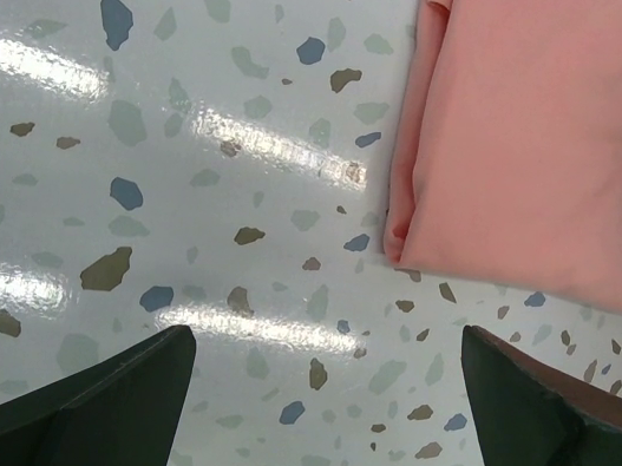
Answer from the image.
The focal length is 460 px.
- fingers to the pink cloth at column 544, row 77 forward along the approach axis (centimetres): 18.3
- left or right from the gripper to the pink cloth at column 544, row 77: right
